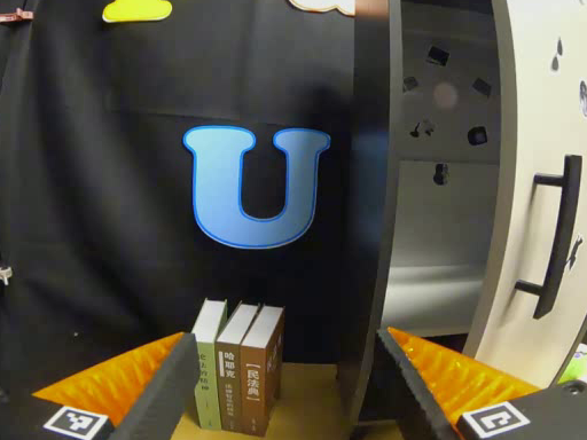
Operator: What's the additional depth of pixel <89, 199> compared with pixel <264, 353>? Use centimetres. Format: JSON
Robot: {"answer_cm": 20.9}
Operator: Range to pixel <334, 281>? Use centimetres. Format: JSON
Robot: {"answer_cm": 88.5}
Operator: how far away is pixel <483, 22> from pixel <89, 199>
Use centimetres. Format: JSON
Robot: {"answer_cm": 103.3}
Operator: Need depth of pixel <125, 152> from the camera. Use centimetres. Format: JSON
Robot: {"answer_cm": 76.3}
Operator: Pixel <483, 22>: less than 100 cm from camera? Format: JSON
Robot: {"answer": true}
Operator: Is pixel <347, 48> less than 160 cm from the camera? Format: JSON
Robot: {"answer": true}
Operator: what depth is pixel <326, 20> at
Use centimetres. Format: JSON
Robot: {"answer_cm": 75.5}
